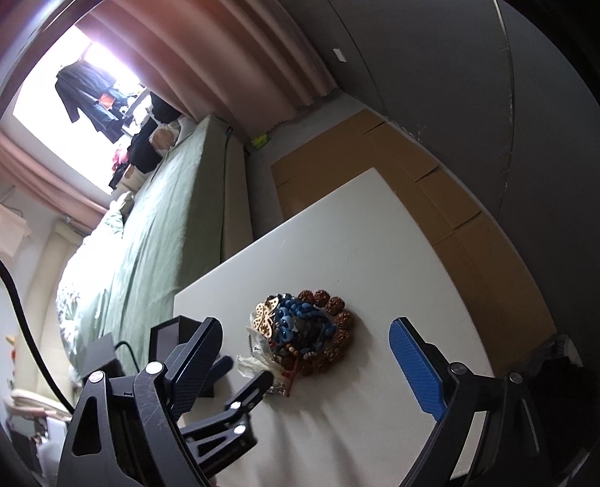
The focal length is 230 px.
Operator: Point [440, 363] is how far from the camera? [inches] Digits only.
Robot: 2.7
Operator: What depth does the camera see point [281, 270] at? [inches] Digits only.
Robot: 12.0
Operator: Does the photo show a green cover?
Robot: Yep
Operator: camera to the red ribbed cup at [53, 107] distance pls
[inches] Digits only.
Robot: Can't see any red ribbed cup
